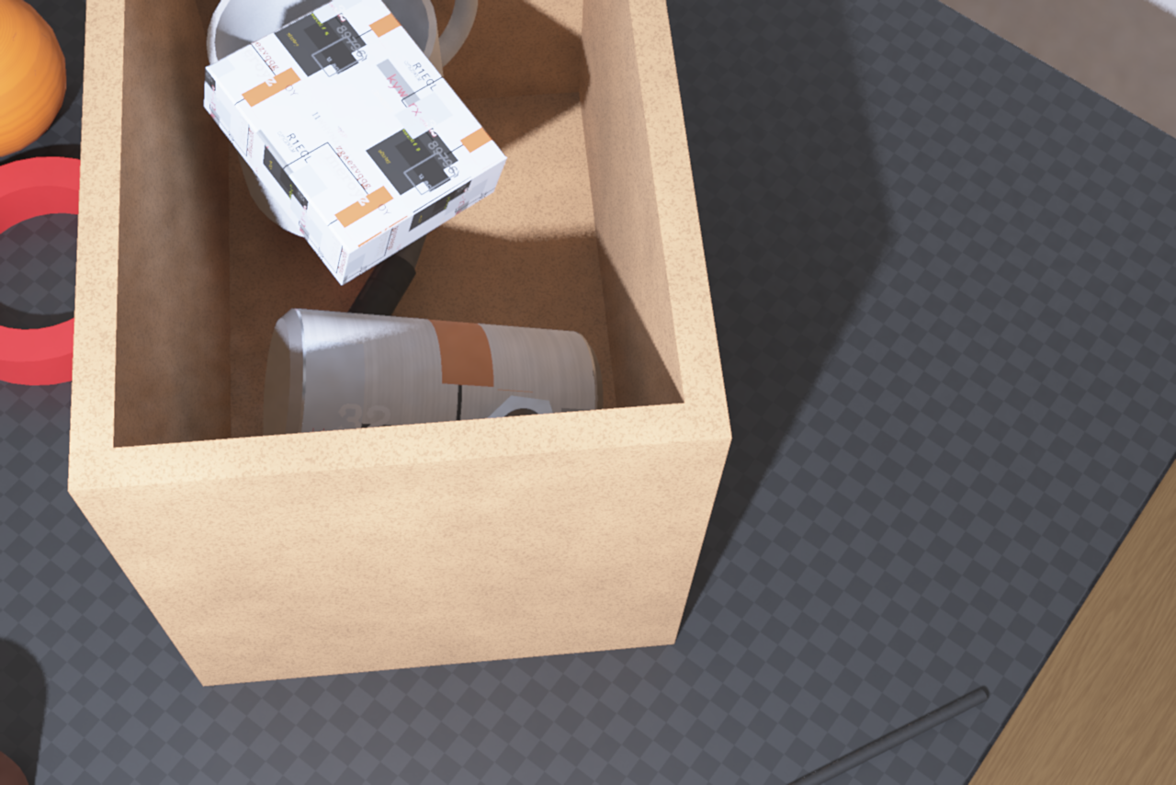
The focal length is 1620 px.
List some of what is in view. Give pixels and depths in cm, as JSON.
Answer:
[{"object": "box", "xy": [353, 132], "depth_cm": 58.4}]

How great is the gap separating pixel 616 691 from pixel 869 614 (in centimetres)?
11.6

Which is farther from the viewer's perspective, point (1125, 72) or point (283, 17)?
point (1125, 72)

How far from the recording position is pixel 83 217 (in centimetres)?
52.2

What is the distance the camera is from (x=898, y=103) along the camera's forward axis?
2.688 ft

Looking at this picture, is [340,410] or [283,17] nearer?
[340,410]

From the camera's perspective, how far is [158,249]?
0.586m

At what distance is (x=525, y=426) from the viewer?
1.625 ft

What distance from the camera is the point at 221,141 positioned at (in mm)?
770

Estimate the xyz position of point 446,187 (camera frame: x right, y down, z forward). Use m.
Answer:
(-0.051, -0.074, 0.585)

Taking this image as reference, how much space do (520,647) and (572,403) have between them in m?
0.119

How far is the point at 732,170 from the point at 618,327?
142 mm

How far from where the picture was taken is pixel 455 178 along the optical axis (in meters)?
0.587

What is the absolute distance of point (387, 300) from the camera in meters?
0.741

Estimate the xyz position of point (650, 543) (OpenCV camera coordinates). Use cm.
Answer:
(2.2, 5.4, 57.6)

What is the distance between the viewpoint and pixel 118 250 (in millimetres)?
518

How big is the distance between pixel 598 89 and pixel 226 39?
6.27 inches

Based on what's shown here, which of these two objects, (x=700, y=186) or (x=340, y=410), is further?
(x=700, y=186)
